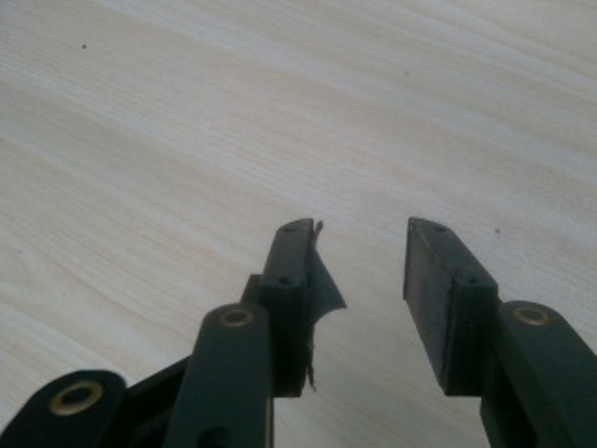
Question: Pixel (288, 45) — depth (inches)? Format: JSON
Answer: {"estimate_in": 7.2}

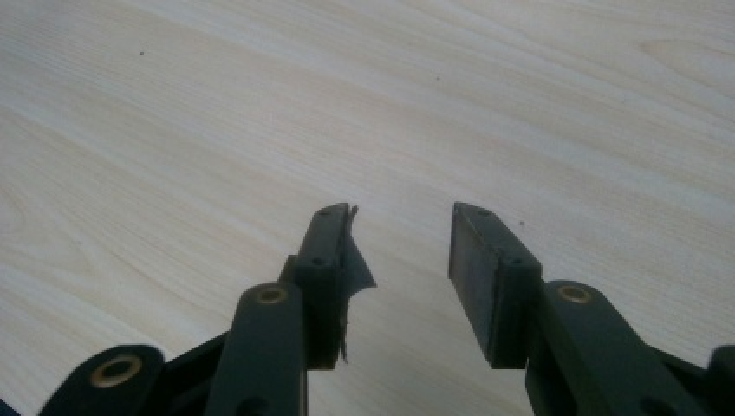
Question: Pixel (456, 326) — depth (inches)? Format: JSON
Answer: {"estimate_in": 5.7}

